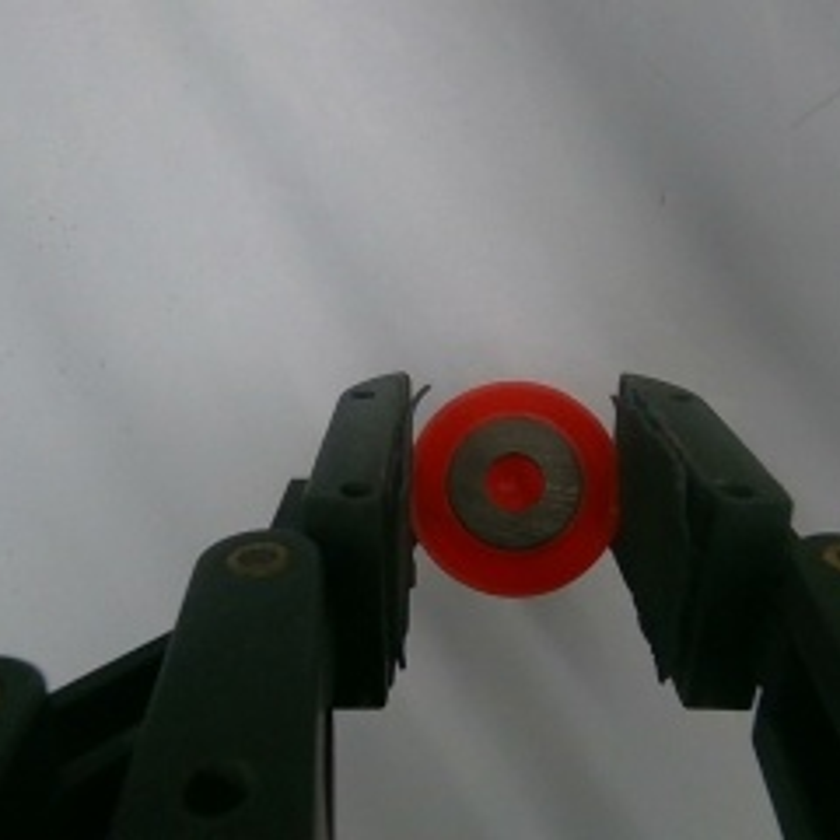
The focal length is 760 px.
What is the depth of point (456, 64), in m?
0.15
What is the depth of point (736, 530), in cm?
7.1
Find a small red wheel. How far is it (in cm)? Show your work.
Pixel: (512, 453)
Edge pixels: (516, 383), (516, 596)
Size in pixels = 596 - 383 = 213 px
Real size ~ 2.7 cm
Distance = focal length * real size / size in pixels = 760 * 2.7 / 213 = 9.6 cm
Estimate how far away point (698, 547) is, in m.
0.07
